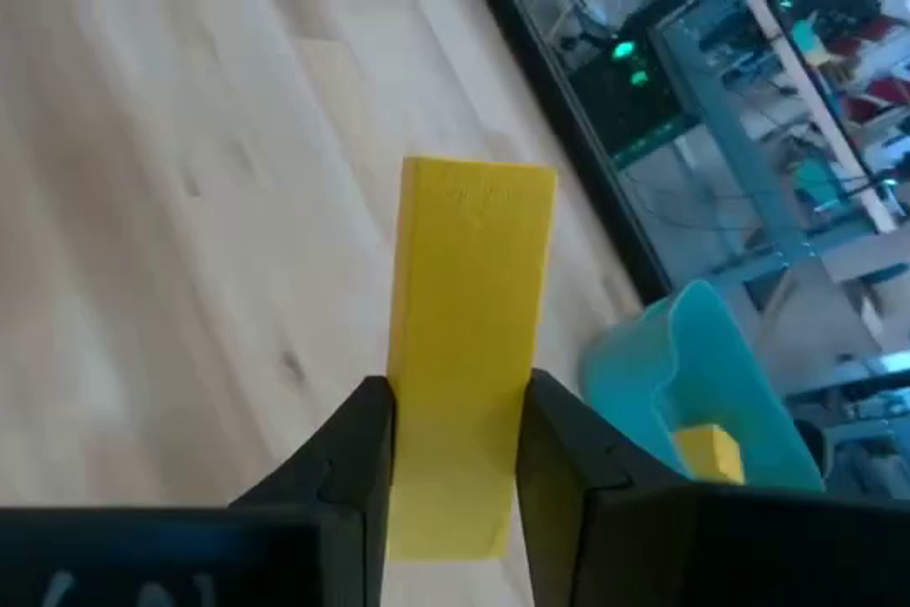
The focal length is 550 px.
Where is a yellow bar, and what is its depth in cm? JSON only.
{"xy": [474, 211], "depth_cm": 8.9}
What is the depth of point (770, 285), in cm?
350.3
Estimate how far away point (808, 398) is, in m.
3.114
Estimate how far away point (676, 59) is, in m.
2.261
